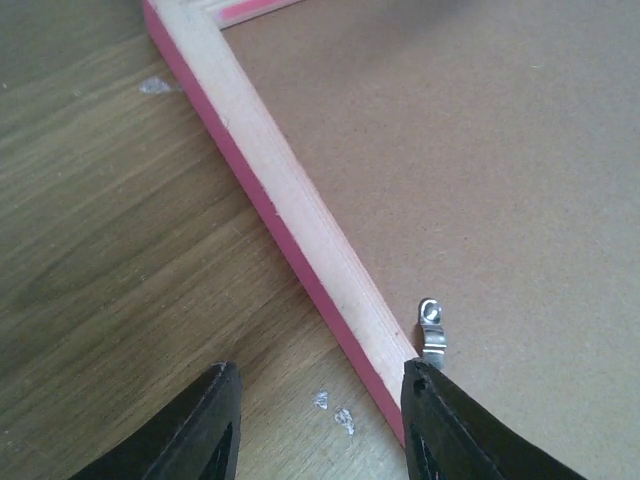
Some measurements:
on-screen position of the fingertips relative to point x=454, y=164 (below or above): Below.
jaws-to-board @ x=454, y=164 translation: Right 5 cm / up 3 cm / forward 8 cm.
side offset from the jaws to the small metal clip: Right 4 cm.
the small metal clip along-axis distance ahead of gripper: 4 cm.
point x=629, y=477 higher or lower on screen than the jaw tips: Lower.
